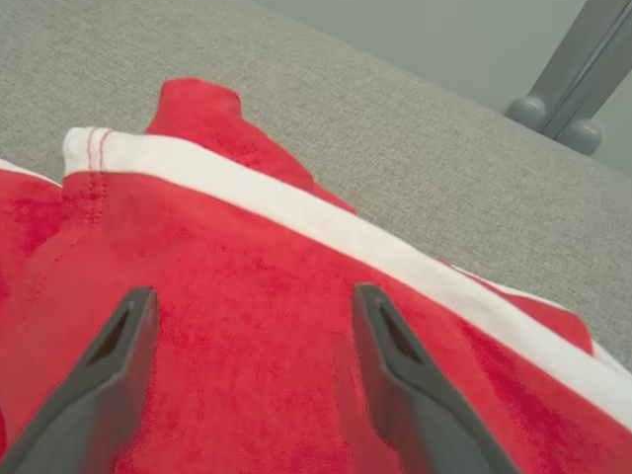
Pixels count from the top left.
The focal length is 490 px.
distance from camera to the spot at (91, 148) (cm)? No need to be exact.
14
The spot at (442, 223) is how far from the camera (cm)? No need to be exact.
23
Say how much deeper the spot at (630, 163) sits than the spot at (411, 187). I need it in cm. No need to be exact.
34
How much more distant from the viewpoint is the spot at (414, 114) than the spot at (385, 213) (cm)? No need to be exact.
7
